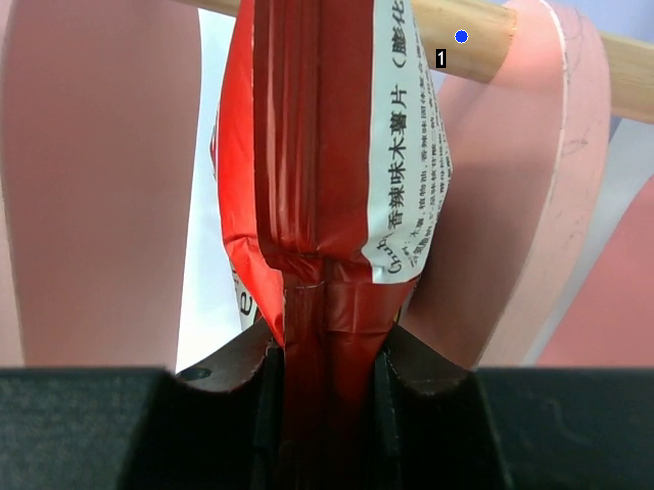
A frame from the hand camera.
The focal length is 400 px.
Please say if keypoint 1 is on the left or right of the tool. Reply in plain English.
Compared with the jaws, keypoint 1 is off to the right.
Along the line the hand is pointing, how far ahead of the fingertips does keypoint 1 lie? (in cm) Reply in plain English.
Ignoring sideways offset, keypoint 1 is ahead of the fingertips along the tool axis by 8.7 cm.
